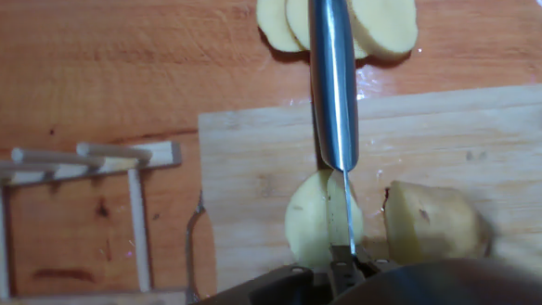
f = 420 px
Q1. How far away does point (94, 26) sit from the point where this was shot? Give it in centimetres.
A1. About 39 cm.

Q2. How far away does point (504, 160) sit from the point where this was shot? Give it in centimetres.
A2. About 32 cm.

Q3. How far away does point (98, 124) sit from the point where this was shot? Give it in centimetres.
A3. About 38 cm.

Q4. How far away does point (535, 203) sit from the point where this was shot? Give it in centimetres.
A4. About 31 cm.

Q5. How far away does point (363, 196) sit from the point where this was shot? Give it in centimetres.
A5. About 33 cm.

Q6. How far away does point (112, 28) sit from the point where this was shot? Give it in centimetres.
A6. About 39 cm.

